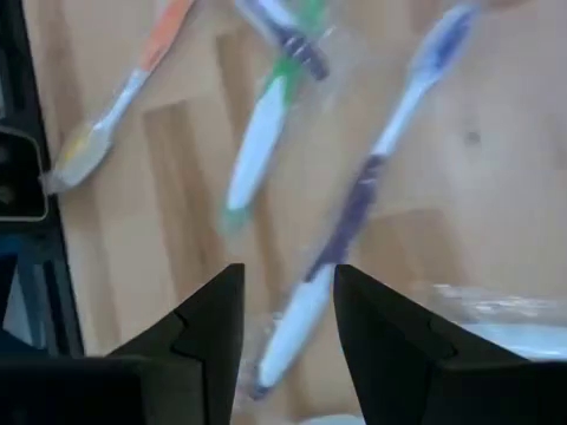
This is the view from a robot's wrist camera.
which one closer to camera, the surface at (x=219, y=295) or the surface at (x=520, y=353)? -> The surface at (x=219, y=295).
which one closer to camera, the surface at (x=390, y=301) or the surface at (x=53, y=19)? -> The surface at (x=390, y=301).
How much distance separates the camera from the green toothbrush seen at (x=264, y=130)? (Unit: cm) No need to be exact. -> 17 cm.
